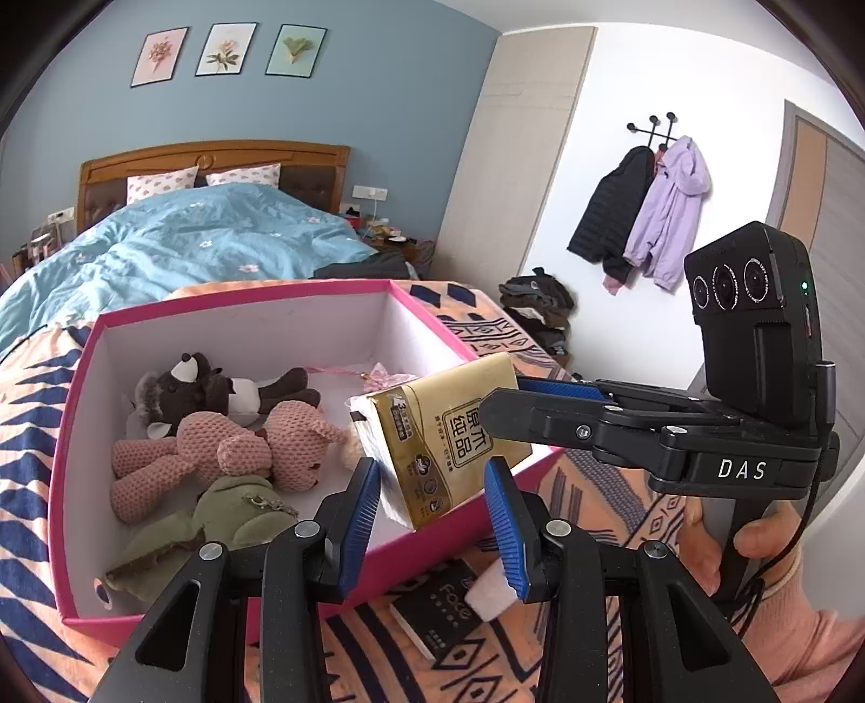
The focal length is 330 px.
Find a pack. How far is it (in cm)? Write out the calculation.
Position in the image: (444, 436)
Edge pixels: (425, 377), (464, 501)
Size in the image = √((464 - 425)² + (501 - 377)²) = 130 px
True size ≈ 5.0 cm
Depth = focal length · true size / size in the image = 330 · 5.0 / 130 = 12.7 cm
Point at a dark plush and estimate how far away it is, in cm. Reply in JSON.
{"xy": [217, 384], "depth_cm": 20.5}
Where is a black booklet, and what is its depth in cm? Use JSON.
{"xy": [444, 611], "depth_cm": 17.3}
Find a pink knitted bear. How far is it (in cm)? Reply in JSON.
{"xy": [244, 449], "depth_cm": 16.8}
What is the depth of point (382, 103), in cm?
154.0
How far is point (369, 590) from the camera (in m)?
0.160
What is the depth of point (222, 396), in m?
0.210
